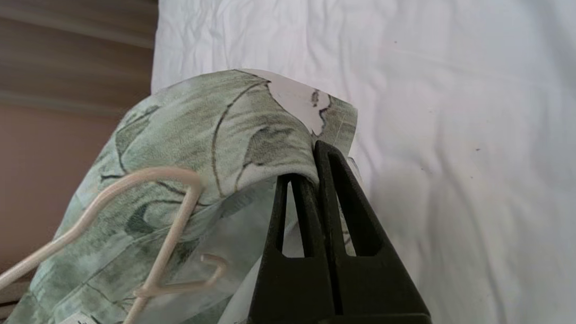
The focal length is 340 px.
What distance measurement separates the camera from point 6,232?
128.3 cm

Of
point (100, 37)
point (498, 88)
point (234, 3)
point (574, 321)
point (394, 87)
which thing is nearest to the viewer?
point (574, 321)

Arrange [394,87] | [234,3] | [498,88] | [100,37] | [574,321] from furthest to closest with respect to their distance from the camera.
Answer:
[100,37]
[234,3]
[394,87]
[498,88]
[574,321]

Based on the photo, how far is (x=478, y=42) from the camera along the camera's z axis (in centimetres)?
23.0

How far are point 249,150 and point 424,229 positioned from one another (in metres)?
0.181

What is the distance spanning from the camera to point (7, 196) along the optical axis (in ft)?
4.184

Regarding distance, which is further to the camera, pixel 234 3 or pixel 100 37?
pixel 100 37

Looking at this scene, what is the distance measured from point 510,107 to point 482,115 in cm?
1.7

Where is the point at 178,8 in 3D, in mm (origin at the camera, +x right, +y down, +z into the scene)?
(-231, -323, 726)

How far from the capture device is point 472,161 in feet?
0.744

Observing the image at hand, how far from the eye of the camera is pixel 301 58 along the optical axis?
0.391m

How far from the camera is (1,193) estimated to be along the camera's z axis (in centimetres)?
126.3

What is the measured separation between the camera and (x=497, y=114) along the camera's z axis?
0.714 feet

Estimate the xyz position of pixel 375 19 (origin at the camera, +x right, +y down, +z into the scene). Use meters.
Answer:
(0.077, -0.127, 0.307)

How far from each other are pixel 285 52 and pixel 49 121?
1305mm

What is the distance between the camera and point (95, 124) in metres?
1.446

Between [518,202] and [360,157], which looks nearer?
[518,202]

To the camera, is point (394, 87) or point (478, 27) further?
point (394, 87)

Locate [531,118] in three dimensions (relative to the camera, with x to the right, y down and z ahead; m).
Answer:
(0.143, -0.026, 0.201)

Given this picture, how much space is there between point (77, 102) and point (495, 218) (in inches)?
61.36

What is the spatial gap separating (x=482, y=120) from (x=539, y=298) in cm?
10.9

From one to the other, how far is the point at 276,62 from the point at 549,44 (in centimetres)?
29.0

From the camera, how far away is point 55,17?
1.294 metres
